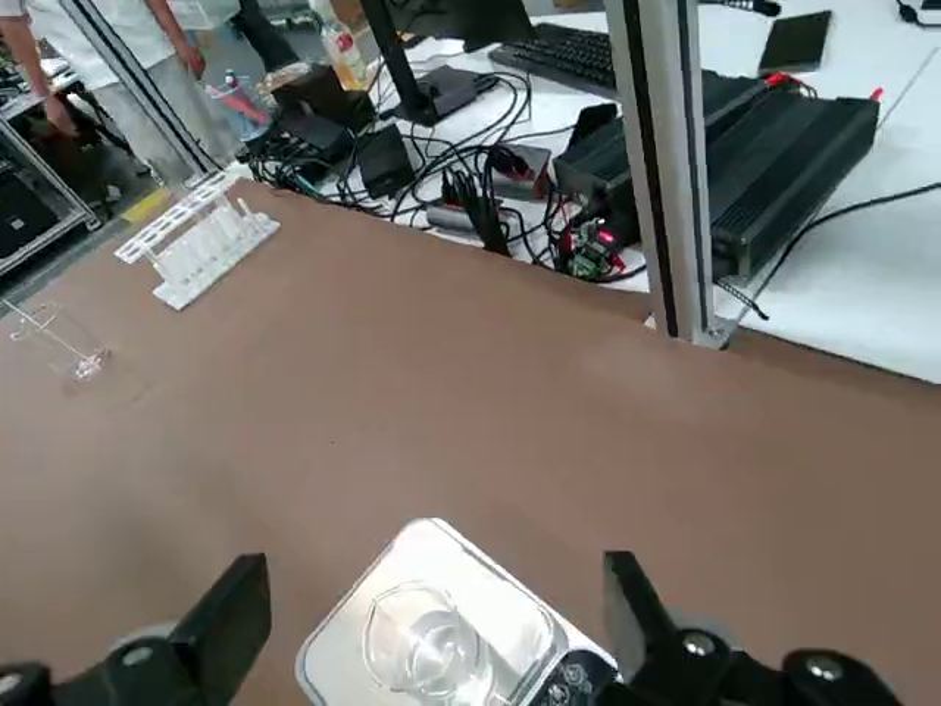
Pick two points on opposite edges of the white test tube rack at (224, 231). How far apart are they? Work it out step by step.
Real span ≈ 13.1 cm
Opposite edges: (170, 207), (225, 273)
Span in the image = sqrt((225 - 170)^2 + (273 - 207)^2) = 86 px
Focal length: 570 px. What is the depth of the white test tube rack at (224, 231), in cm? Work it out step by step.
Depth = focal length * real span / span in the image = 570 * 13.1 / 86 = 86.8 cm
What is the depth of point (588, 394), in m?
0.518
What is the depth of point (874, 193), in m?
0.579
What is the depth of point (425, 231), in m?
0.804
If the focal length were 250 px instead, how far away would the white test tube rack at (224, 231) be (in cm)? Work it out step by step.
Depth = focal length * real span / span in the image = 250 * 13.1 / 86 = 38.1 cm
